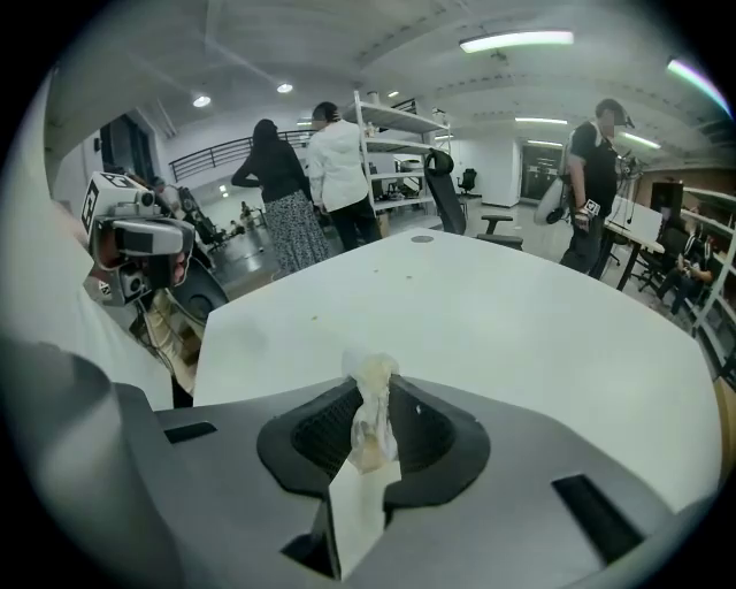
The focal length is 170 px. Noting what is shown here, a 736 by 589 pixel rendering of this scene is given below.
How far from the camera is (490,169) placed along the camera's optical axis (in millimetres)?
4543

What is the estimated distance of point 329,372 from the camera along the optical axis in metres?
0.16

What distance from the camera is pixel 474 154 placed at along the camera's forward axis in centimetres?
457.4

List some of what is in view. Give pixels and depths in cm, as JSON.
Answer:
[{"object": "crumpled tissue", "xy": [370, 404], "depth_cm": 9.8}, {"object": "office chair", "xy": [446, 197], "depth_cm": 97.9}]

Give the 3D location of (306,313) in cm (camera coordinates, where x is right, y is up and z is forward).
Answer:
(-10.0, -3.0, 24.2)

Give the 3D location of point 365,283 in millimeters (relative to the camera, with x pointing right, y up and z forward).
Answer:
(-17, 15, 289)

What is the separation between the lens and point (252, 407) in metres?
0.13

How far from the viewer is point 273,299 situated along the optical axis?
28.7cm

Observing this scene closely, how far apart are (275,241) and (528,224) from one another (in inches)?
191.57

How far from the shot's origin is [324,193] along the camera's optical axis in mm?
1342

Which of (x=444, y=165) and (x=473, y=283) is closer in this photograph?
(x=473, y=283)

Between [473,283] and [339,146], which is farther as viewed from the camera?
[339,146]

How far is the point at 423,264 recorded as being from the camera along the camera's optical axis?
1.047ft

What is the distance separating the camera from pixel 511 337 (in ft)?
0.52

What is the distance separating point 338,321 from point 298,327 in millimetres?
56

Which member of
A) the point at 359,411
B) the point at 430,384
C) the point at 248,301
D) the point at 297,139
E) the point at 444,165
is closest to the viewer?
the point at 359,411

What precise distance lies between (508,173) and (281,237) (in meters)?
6.85

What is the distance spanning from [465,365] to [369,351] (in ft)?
0.31
